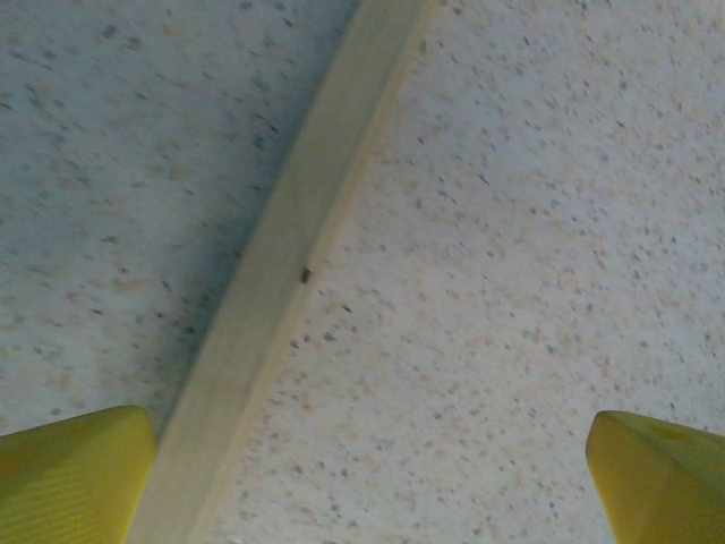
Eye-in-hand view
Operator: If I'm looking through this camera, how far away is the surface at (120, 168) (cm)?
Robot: ~13.3 centimetres.
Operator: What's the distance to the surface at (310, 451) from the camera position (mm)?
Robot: ~153 millimetres.
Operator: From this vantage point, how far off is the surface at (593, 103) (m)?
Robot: ~0.183 metres.
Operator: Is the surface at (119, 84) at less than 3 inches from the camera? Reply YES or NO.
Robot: NO.
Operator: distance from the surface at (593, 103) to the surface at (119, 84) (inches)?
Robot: ~7.0 inches.
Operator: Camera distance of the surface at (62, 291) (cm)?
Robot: ~12.9 centimetres.
